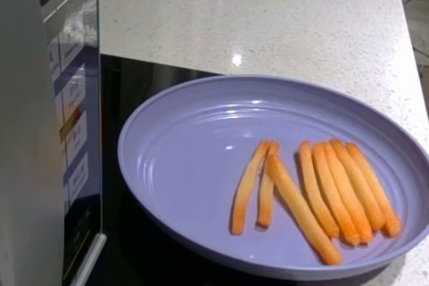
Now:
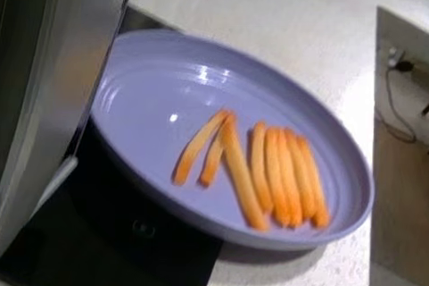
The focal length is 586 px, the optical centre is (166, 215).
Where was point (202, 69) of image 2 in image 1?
[231, 106]
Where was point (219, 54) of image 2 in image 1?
[245, 86]
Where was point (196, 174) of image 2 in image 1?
[253, 218]
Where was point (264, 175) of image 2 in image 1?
[321, 198]
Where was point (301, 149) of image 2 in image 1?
[353, 157]
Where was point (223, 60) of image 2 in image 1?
[250, 90]
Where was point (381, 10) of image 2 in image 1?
out of view
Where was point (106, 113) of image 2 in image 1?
[148, 185]
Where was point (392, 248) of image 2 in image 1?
out of view
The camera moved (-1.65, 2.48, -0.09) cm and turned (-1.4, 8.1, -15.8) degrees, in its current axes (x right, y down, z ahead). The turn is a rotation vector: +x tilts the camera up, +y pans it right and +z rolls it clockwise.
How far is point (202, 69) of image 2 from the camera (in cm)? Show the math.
Same point in image 1: (231, 106)
Lens distortion: small
Without the rotation = (231, 106) rotated by (1.4, -8.1, 15.8) degrees = (178, 103)
Shift in y = 103 - 69 = 34 px
Pixels from centre = 103 - 215 = -112 px
Depth = (focal length * move down - pixels from centre * move ahead) / shift = (586 * 2.48 - (-112) * (-0.09)) / 34 = (1453.28 - 10.08) / 34 = 1443.2 / 34 = 42.4 cm
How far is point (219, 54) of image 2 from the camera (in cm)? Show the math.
Same point in image 1: (245, 86)
Lens distortion: small
Without the rotation = (245, 86) rotated by (1.4, -8.1, 15.8) degrees = (197, 88)
Shift in y = 88 - 54 = 34 px
Pixels from centre = 88 - 215 = -127 px
Depth = (focal length * move down - pixels from centre * move ahead) / shift = (586 * 2.48 - (-127) * (-0.09)) / 34 = (1453.28 - 11.43) / 34 = 1441.85 / 34 = 42.4 cm
